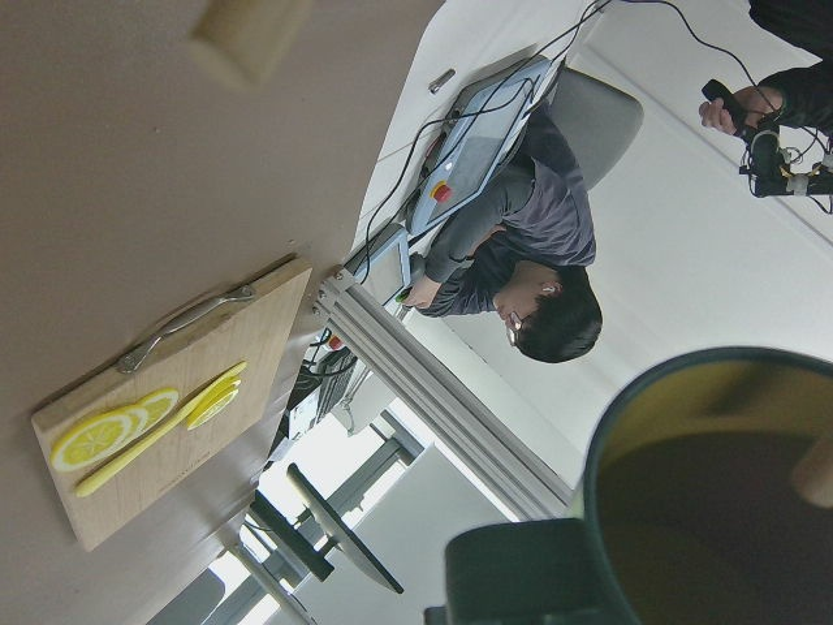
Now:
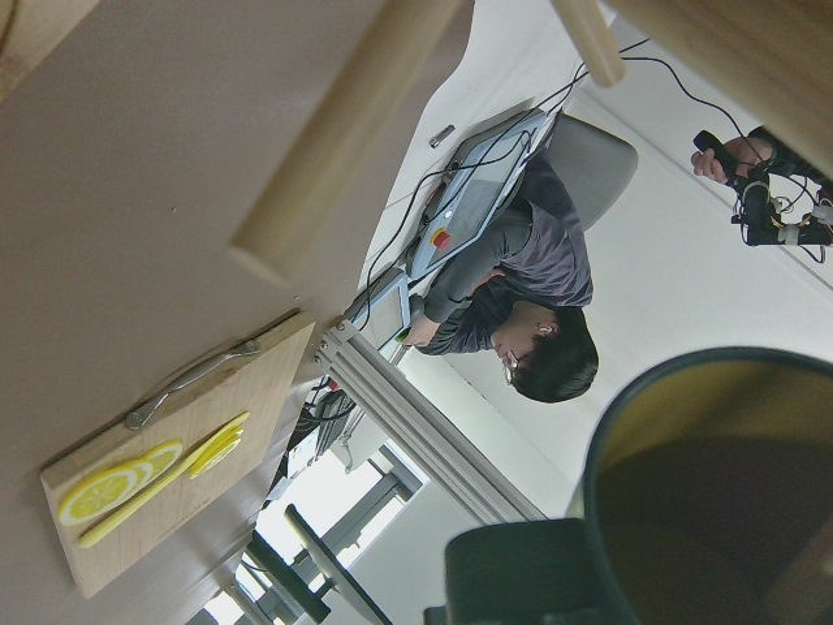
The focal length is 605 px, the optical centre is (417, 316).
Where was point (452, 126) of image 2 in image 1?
[452, 71]
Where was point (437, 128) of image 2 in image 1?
[437, 71]
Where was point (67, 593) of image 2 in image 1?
[67, 545]
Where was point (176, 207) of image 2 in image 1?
[159, 127]
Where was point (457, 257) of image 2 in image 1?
[458, 213]
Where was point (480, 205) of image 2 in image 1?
[482, 158]
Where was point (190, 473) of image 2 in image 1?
[188, 423]
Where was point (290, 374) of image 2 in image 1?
[288, 324]
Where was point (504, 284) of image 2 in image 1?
[506, 243]
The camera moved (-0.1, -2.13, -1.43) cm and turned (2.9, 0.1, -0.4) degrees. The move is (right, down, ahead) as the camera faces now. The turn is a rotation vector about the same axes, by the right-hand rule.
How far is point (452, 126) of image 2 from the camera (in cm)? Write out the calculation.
In image 1: (452, 71)
Lens distortion: small
Without the rotation = (452, 71) rotated by (-2.9, -0.1, 0.4) degrees = (452, 106)
Parallax in y = 106 - 126 = -20 px
Pixels from centre = 106 - 316 = -210 px
Depth = (focal length × move down - pixels from centre × move ahead) / parallax = (605 × (-2.13) - (-210) × (-1.43)) / (-20) = (-1288.65 - 300.3) / (-20) = -1588.95 / (-20) = 79.4 cm
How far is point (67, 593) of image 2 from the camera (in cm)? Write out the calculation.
In image 1: (67, 545)
Lens distortion: small
Without the rotation = (67, 545) rotated by (-2.9, -0.1, 0.4) degrees = (57, 578)
Parallax in y = 578 - 593 = -15 px
Pixels from centre = 578 - 316 = 262 px
Depth = (focal length × move down - pixels from centre × move ahead) / parallax = (605 × (-2.13) - 262 × (-1.43)) / (-15) = (-1288.65 - (-374.66)) / (-15) = -913.99 / (-15) = 60.9 cm
